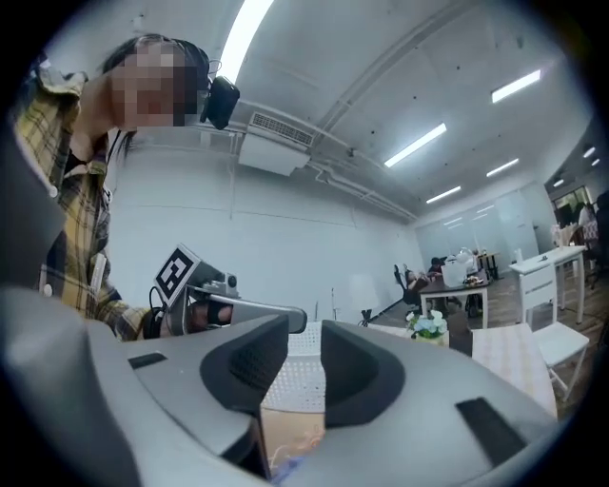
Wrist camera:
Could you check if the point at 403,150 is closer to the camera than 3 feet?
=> no
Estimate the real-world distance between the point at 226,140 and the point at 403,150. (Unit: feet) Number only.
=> 8.8
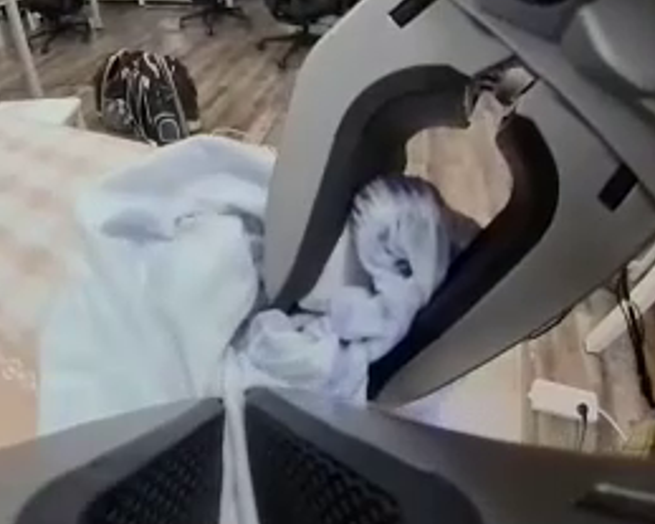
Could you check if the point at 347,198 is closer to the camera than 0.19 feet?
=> no
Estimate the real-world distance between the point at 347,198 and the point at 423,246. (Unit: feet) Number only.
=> 0.1
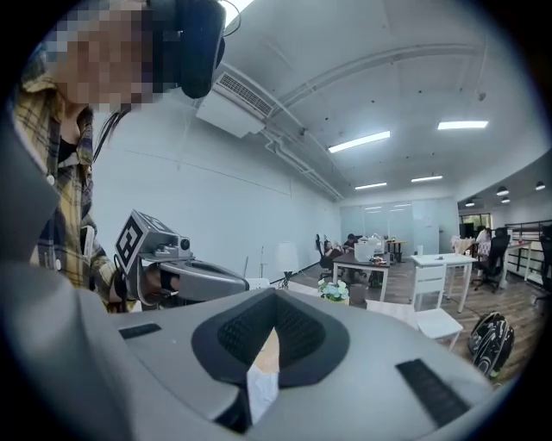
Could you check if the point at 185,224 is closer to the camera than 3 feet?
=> no
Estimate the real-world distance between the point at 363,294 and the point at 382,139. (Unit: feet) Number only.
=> 12.8
